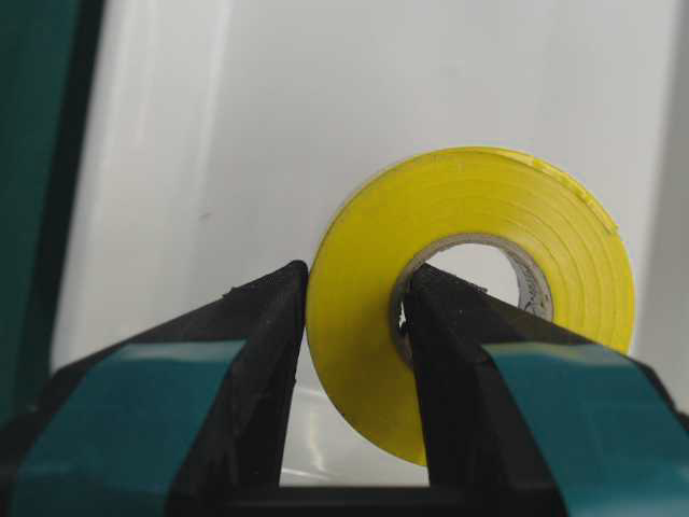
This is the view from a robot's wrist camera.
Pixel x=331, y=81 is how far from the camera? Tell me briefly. The z-distance from the camera to pixel x=331, y=81 is 246 mm.
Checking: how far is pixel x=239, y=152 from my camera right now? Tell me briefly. Pixel x=239, y=152 has a depth from the camera of 251 mm.
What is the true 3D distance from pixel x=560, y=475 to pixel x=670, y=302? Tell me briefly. Going straight from pixel x=560, y=475 to pixel x=670, y=302 covers 190 mm.
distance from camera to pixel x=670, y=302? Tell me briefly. Pixel x=670, y=302 has a depth from the camera of 228 mm.
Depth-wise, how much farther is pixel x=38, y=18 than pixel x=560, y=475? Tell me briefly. The front-to-back separation from pixel x=560, y=475 back to pixel x=38, y=18 is 202 mm.
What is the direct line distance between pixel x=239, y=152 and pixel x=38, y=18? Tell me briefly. Straight-line distance, pixel x=239, y=152 to pixel x=38, y=18: 97 mm.
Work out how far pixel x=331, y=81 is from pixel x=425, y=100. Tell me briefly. The actual distance between pixel x=331, y=81 and pixel x=425, y=100 is close to 35 mm.
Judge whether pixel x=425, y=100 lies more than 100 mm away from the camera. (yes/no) yes
